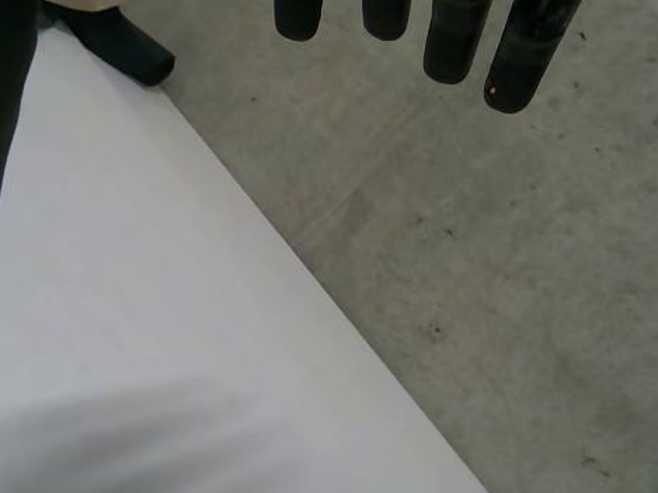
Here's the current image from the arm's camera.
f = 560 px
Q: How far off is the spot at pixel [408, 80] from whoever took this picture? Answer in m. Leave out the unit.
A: 0.720
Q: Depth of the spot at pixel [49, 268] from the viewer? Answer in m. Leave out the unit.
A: 0.327
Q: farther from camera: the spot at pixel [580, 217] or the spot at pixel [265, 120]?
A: spot at pixel [265, 120]
